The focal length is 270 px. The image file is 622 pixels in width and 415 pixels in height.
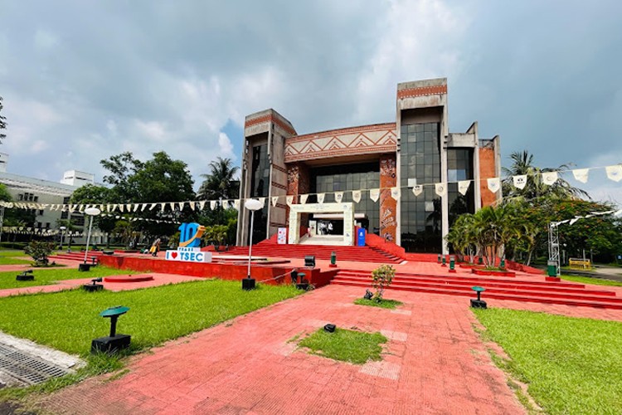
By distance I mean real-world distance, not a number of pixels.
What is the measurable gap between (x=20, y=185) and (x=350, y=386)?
70874mm

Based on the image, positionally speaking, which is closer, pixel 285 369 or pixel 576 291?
pixel 285 369

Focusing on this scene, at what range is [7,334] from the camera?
16.3ft

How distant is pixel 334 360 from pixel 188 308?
180 inches

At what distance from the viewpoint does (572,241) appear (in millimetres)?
27094

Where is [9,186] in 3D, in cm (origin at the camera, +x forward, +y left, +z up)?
(4559, 5165, 362)

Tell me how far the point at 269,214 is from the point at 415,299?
73.9 ft

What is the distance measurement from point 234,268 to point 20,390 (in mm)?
9040

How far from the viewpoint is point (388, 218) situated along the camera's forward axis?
1057 inches

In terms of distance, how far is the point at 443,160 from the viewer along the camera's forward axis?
24750mm

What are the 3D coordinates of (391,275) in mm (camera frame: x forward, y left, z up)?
(8953, -2693, -2274)

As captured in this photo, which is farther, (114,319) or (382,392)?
(114,319)

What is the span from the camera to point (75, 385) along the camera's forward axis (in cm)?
337

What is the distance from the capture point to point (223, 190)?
38625mm

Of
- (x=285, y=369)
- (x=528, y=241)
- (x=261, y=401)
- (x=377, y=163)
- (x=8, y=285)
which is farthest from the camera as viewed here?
(x=377, y=163)

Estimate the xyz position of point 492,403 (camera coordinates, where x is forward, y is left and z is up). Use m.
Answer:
(3.25, -2.22, -2.40)

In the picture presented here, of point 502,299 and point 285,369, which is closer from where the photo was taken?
point 285,369

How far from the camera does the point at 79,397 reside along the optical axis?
10.2 ft

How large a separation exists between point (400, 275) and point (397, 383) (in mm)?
9739

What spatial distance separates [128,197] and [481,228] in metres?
39.8

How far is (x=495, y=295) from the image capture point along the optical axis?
10.6m

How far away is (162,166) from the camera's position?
35812 millimetres

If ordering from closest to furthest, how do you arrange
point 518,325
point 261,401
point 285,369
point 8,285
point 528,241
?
point 261,401 → point 285,369 → point 518,325 → point 8,285 → point 528,241
